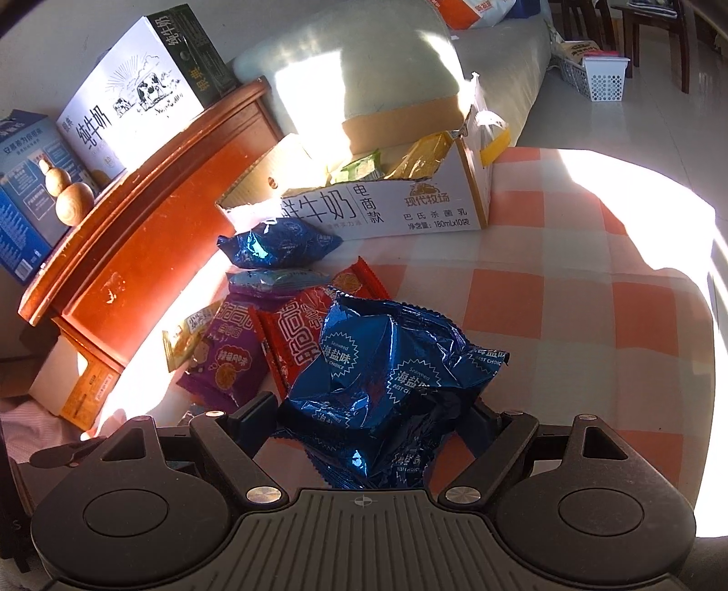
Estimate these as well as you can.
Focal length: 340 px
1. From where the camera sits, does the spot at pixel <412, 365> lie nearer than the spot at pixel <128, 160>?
yes
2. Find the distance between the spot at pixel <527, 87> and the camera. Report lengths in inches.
25.2
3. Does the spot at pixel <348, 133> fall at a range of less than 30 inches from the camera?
yes
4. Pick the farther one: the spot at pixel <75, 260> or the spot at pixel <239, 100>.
spot at pixel <239, 100>
